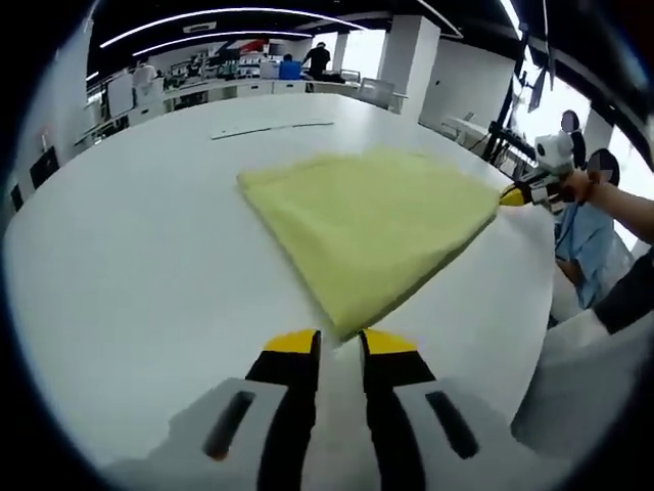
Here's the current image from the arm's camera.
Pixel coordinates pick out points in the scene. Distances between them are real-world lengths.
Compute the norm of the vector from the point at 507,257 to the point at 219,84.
approximately 2876 mm
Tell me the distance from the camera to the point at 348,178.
approximately 267 mm
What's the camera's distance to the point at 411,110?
approximately 3823 mm
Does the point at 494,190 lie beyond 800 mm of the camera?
no
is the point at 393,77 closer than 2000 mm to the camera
no
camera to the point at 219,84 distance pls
approximately 1742 mm
